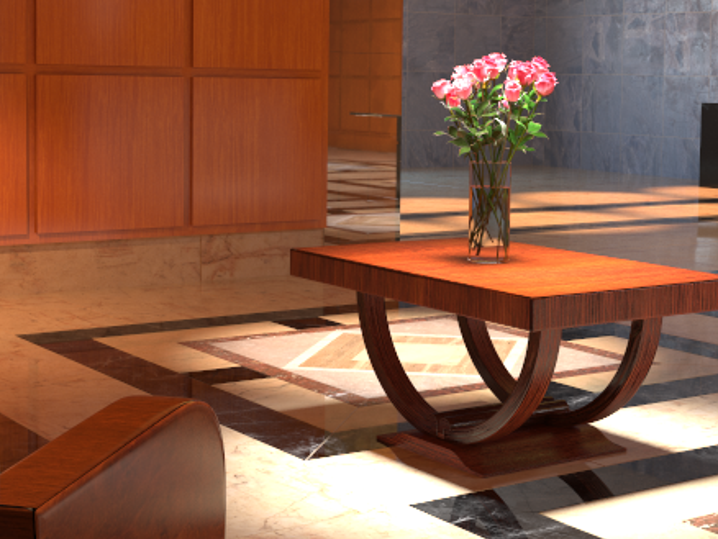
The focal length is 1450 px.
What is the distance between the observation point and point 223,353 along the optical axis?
5.62 meters

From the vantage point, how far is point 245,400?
4807 mm

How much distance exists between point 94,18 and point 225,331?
188 cm

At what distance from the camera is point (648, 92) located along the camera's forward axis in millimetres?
16298

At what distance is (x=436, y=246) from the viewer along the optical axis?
4.52 m

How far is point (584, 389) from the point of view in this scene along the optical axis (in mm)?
4982

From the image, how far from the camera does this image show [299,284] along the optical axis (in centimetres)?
747

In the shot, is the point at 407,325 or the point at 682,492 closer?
the point at 682,492

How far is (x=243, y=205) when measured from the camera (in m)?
7.58

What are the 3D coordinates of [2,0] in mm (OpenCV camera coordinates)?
(-1636, -1242, 6790)

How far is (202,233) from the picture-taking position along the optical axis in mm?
7495

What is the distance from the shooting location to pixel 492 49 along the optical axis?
17.6 metres

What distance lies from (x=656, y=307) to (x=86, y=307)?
11.8 feet

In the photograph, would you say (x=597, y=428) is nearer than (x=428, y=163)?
Yes

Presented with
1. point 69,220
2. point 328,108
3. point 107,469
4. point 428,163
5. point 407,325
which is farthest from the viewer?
point 428,163

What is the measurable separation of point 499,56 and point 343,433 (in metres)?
1.21

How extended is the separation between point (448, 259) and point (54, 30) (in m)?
3.40

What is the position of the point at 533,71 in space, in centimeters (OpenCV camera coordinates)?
(49, -56, 407)

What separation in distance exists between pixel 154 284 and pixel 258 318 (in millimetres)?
1183

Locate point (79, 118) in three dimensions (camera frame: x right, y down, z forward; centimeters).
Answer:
(-133, -73, 705)

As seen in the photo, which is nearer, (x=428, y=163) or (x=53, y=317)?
(x=53, y=317)

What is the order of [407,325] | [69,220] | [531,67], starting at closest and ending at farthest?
1. [531,67]
2. [407,325]
3. [69,220]

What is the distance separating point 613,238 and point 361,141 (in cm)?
251
